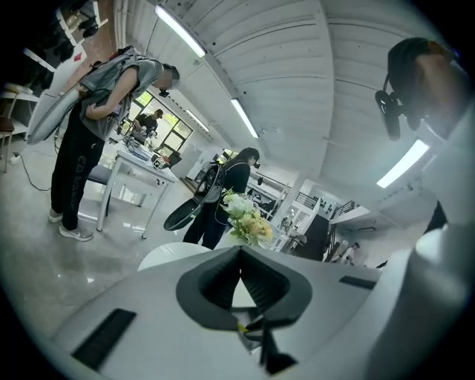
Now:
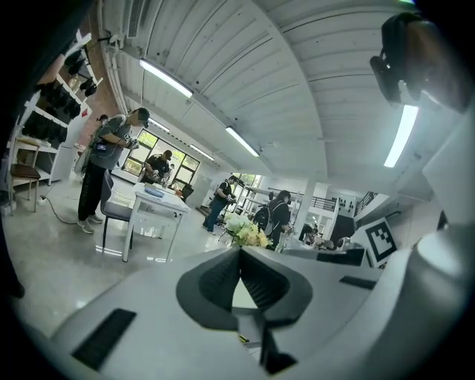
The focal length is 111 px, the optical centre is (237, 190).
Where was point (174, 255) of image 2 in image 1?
[153, 226]
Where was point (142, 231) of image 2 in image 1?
[121, 195]
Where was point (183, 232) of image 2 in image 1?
[164, 202]
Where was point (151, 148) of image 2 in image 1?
[143, 107]
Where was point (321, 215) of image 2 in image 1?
[300, 210]
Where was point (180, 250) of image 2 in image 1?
[160, 221]
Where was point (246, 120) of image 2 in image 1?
[255, 97]
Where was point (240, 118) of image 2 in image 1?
[250, 93]
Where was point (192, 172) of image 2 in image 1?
[182, 140]
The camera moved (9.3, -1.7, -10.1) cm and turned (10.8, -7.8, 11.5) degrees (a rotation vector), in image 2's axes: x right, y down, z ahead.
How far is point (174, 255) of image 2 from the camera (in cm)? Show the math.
In image 1: (153, 226)
Lens distortion: too large to triangulate
Depth ≈ 137.2 cm
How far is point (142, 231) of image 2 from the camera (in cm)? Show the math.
In image 1: (121, 195)
Lens distortion: too large to triangulate
Depth ≈ 149.1 cm
